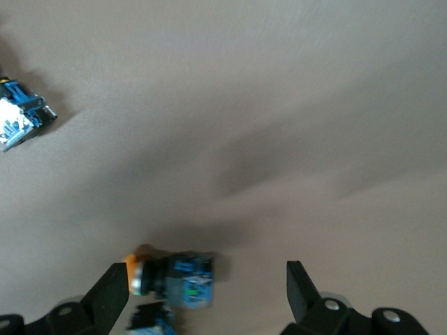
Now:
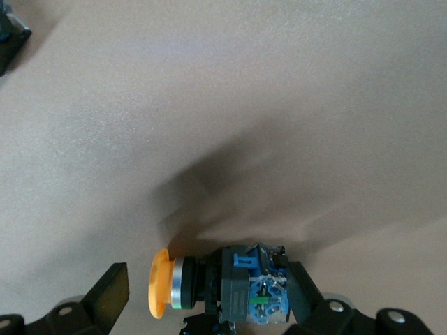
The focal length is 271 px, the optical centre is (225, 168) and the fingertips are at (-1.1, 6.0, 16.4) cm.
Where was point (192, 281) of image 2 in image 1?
[149, 277]
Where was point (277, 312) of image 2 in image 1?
[203, 300]
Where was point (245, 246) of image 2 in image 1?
[186, 255]
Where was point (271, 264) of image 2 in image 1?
[201, 268]
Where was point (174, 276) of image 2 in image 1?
[137, 273]
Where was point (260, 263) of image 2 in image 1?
[194, 268]
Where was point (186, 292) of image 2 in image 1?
[145, 284]
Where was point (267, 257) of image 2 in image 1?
[200, 264]
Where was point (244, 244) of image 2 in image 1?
[186, 254]
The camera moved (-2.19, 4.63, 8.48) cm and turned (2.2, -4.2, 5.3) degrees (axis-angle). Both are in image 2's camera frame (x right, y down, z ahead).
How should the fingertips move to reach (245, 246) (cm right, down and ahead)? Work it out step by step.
Same point in image 1: (186, 255)
Lens distortion: small
Corrected for the turn = (186, 255) rotated by (-2.2, 4.2, -5.3) degrees = (214, 268)
Shift in x = 214 - 245 = -31 px
Pixels from centre = 214 - 225 = -11 px
Depth = (focal length * move right - pixels from centre * move ahead) / shift = (271 * (-2.19) - (-11) * 8.48) / (-31) = (-593.49 - (-93.28)) / (-31) = -500.21 / (-31) = 16.1 cm
Right of the camera = (x - centre x) * depth / focal length = (245 - 225) * 16.1 / 271 = 1.2 cm
Down from the camera = (y - centre y) * depth / focal length = (246 - 168) * 16.1 / 271 = 4.6 cm
From the fingertips = (right, down, depth) - fingertips = (1.2, 4.6, 16.1) - (-1.1, 6.0, 16.4) = (2.3, -1.4, -0.3) cm
Between the fingers? maybe
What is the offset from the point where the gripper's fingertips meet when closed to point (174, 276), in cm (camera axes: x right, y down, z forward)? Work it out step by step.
Same point in image 1: (137, 273)
Lens distortion: small
Corrected for the turn = (137, 273) rotated by (-2.2, 4.2, -5.3) degrees = (168, 290)
Shift in y = 290 - 276 = 14 px
Pixels from centre = 290 - 168 = 122 px
Depth = (focal length * move down - pixels from centre * move ahead) / shift = (271 * 4.63 - 122 * 8.48) / 14 = (1254.73 - 1034.56) / 14 = 220.17 / 14 = 15.7 cm
Right of the camera = (x - centre x) * depth / focal length = (174 - 225) * 15.7 / 271 = -3.0 cm
Down from the camera = (y - centre y) * depth / focal length = (276 - 168) * 15.7 / 271 = 6.3 cm
From the fingertips = (right, down, depth) - fingertips = (-3.0, 6.3, 15.7) - (-1.1, 6.0, 16.4) = (-1.9, 0.3, -0.7) cm
Between the fingers? yes
